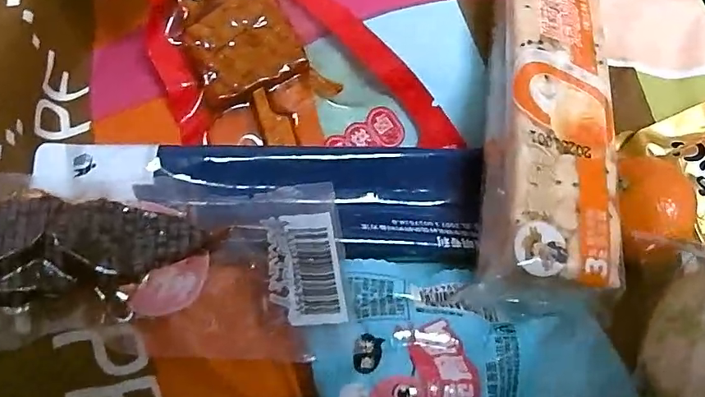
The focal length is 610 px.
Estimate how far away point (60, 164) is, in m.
0.151
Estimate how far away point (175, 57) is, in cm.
17.5
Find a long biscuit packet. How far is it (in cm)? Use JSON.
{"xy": [548, 121], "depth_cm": 16.6}
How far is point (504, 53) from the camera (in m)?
0.177
